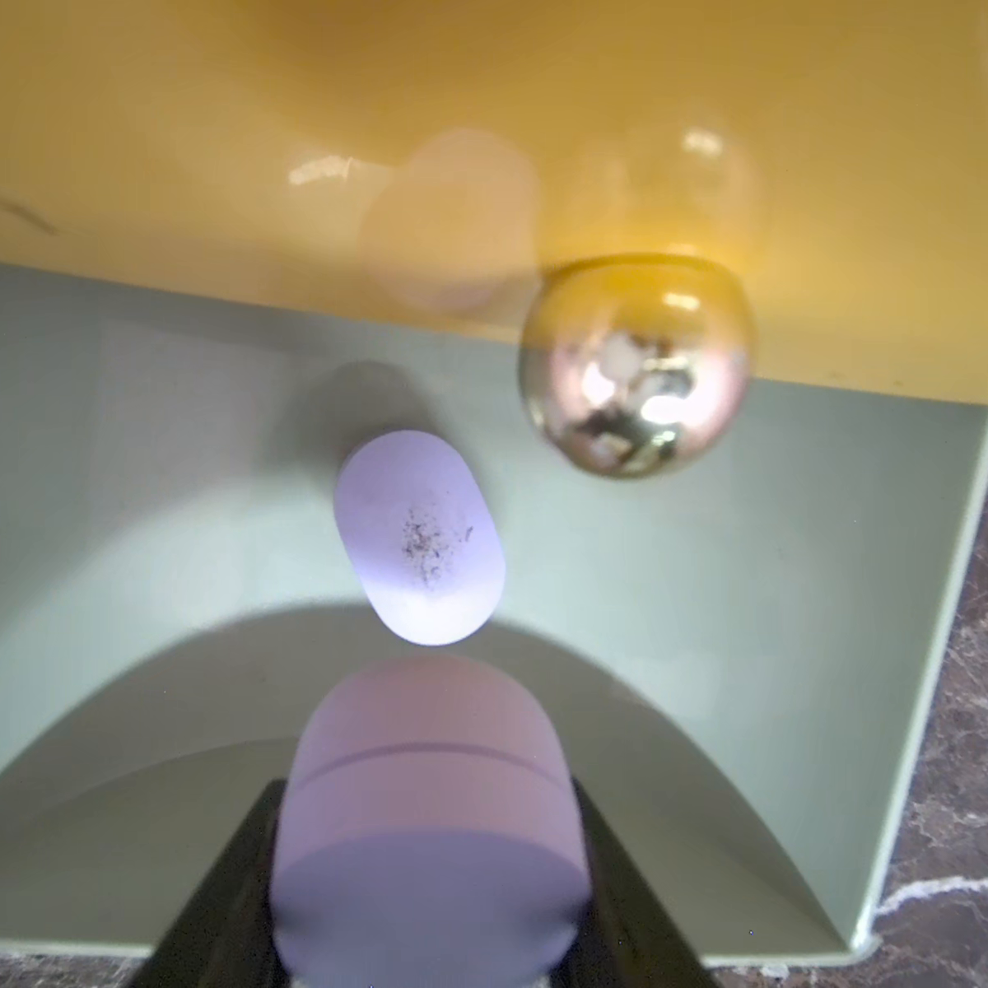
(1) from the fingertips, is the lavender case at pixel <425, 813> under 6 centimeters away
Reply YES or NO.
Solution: YES
